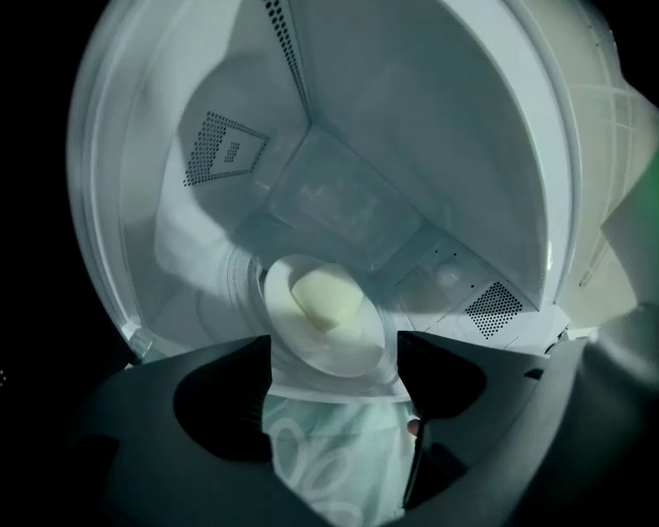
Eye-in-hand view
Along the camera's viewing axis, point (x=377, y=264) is 36 centimeters out.
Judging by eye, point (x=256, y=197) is 23 centimeters from the camera.
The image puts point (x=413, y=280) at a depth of 27 centimeters.
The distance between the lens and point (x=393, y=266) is 32 centimeters.
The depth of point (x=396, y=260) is 32 centimeters.
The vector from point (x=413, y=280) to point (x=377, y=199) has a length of 16 centimeters.
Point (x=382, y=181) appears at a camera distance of 27 centimeters.
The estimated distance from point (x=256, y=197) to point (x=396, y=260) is 29 centimeters.
